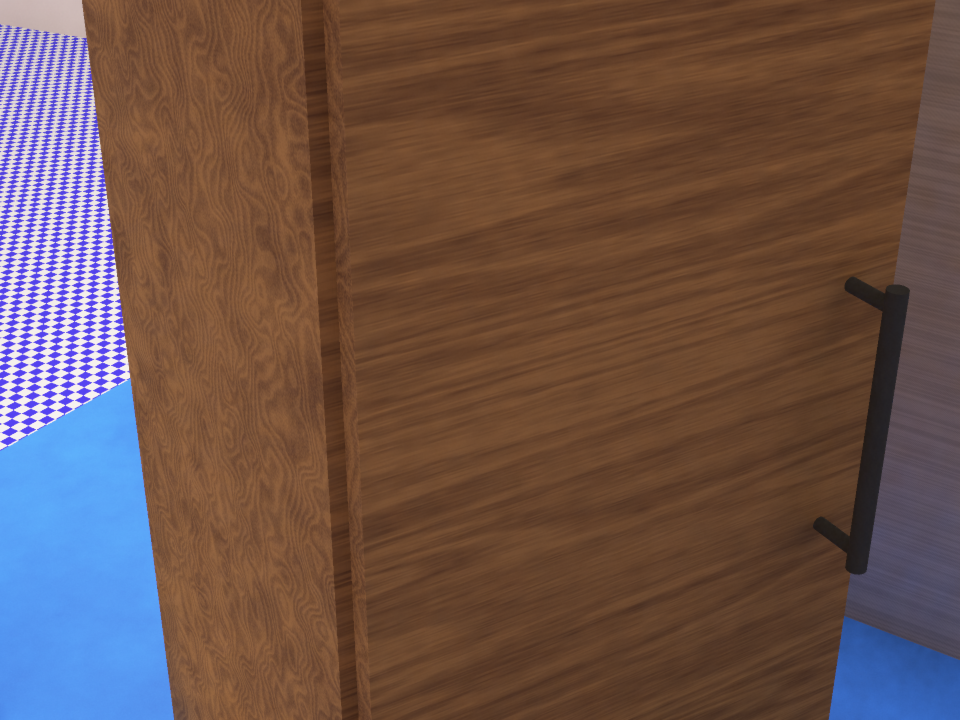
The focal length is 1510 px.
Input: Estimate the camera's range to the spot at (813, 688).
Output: 85.9 centimetres
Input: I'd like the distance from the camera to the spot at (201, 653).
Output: 90.4 centimetres
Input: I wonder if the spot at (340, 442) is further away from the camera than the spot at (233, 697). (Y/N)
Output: N
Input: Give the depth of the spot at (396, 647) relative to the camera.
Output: 67.5 centimetres
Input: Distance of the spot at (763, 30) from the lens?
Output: 63.1 centimetres
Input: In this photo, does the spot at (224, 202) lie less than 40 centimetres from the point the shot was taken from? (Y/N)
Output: N
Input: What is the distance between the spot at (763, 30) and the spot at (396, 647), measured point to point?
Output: 31.1 centimetres
